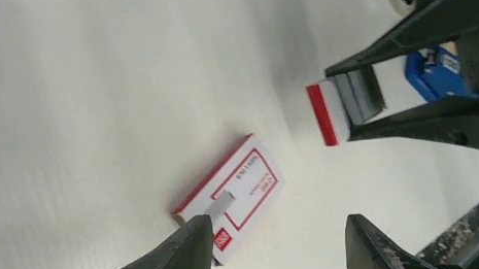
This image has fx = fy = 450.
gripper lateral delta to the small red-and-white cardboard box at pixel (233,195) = left 2.6 centimetres
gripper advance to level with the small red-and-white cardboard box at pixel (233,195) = 6.5 centimetres
